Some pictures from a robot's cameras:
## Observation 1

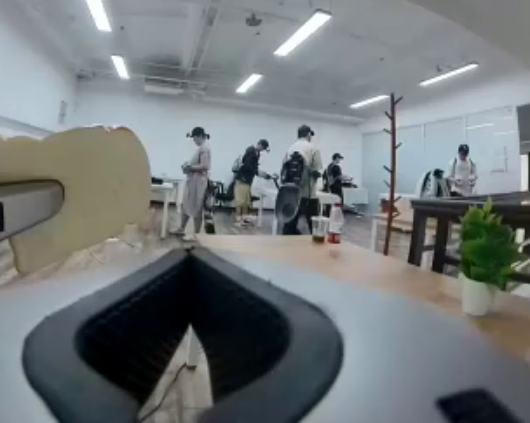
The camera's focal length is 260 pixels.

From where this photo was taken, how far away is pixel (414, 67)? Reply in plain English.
Maybe 5.31 meters.
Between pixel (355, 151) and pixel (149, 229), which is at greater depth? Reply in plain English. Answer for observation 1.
Pixel (355, 151) is the more distant one.
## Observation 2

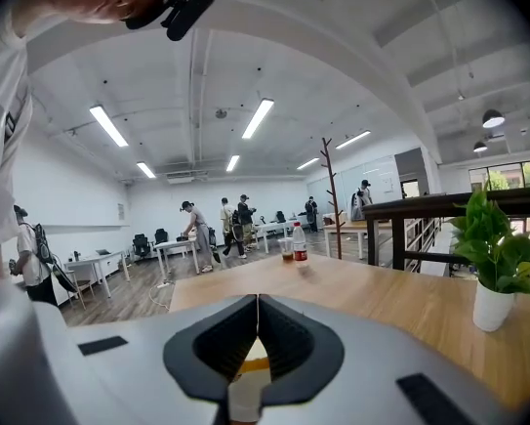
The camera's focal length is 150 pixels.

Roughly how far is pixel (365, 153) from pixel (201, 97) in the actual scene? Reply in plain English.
The distance is about 5.22 meters.
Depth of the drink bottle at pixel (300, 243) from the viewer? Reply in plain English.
It's 0.70 meters away.
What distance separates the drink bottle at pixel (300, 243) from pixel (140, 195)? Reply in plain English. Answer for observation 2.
Straight line: 6.47 meters.
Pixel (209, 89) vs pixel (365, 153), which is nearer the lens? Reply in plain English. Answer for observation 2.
I'd say pixel (209, 89).
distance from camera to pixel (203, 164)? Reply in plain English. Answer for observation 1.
3.69 meters, roughly.
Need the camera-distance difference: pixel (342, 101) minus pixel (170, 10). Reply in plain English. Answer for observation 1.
Roughly 3.72 meters.
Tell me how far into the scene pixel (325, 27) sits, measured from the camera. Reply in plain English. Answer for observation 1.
Around 3.86 meters.
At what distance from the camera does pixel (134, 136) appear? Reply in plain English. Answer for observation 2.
Its depth is about 2.62 meters.
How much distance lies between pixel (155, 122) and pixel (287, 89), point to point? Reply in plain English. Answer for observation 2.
Straight line: 2.99 meters.
